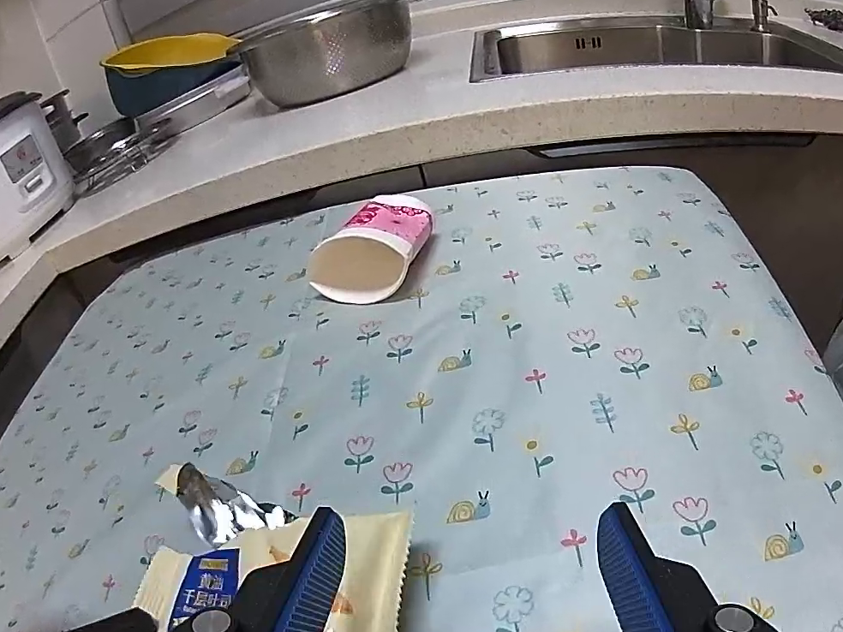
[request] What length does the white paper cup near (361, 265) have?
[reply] 10.0 cm
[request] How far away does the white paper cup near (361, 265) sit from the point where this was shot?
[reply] 34.4 cm
